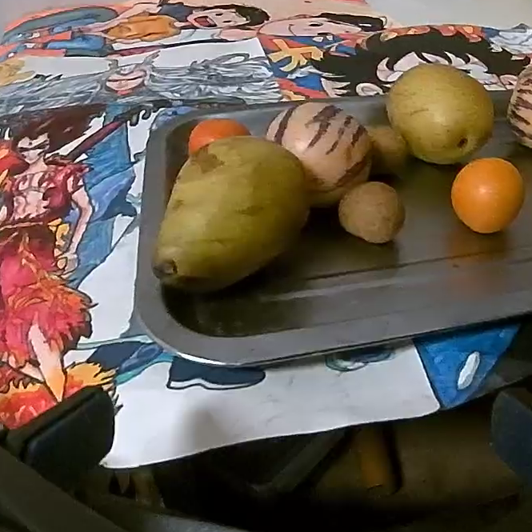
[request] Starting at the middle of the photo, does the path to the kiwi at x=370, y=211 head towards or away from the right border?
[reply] towards
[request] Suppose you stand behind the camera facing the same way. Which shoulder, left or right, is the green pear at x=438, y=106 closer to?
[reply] right
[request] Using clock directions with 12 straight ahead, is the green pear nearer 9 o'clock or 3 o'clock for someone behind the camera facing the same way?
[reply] 3 o'clock
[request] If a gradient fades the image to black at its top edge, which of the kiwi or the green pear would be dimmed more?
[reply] the green pear
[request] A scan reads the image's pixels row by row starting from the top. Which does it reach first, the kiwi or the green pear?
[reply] the green pear
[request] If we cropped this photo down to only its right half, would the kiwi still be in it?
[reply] yes
